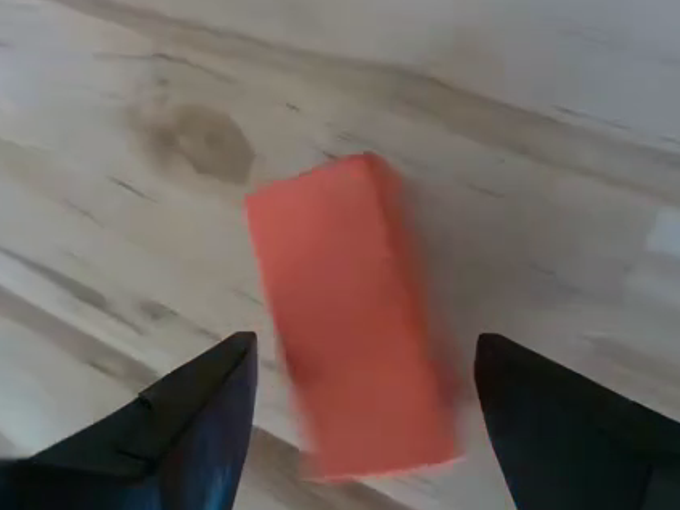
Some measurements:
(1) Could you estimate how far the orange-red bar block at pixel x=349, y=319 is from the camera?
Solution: Around 10.0 centimeters
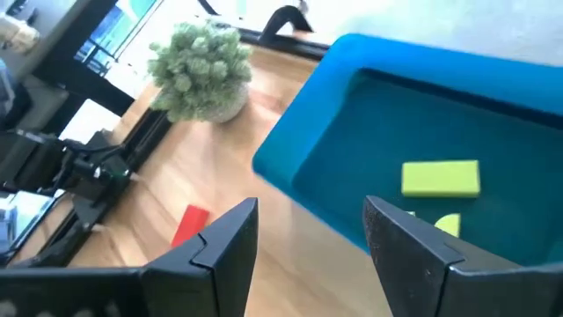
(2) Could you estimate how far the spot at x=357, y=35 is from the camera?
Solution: Around 30.9 centimeters
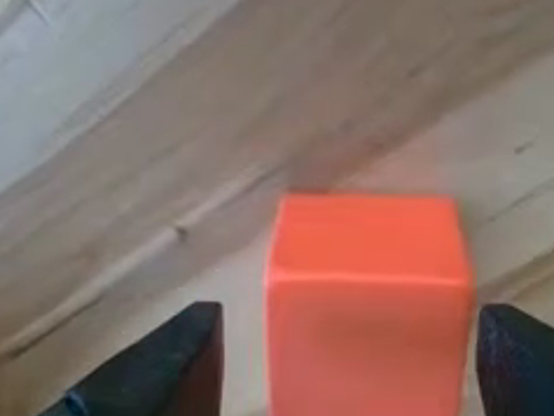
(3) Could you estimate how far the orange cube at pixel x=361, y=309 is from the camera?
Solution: Around 11.2 centimeters
